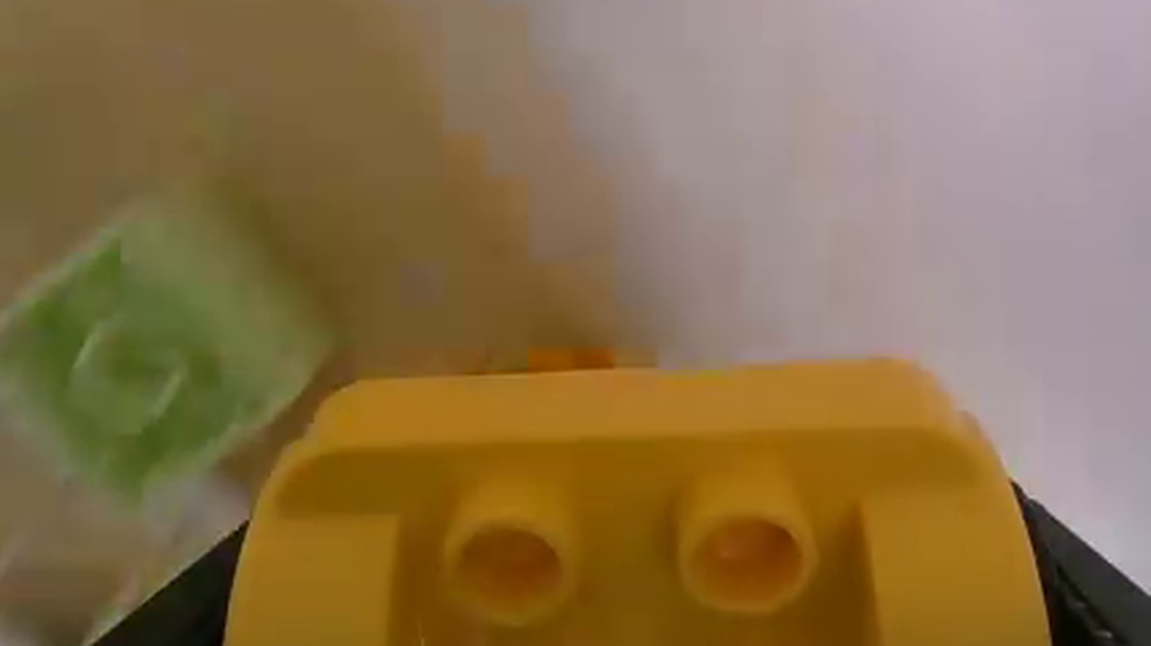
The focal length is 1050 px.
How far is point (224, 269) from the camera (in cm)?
13.9
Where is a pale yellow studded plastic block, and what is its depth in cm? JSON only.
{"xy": [623, 593], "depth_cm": 7.5}
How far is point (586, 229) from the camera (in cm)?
15.2
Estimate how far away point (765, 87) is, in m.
0.147
